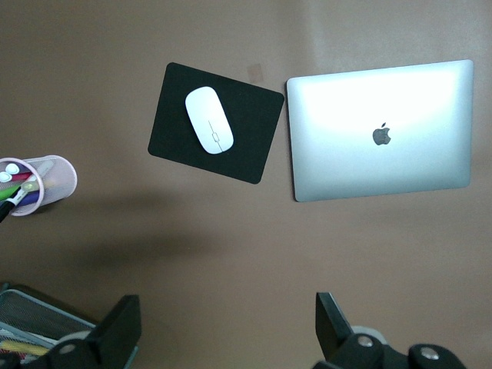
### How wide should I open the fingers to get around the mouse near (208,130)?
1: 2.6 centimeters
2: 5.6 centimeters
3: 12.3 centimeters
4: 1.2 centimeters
2

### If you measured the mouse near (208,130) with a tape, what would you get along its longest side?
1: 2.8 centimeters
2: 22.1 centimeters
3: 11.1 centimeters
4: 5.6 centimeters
3

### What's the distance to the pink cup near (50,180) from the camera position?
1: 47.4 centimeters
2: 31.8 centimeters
1

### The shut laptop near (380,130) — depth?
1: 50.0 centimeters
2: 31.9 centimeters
1

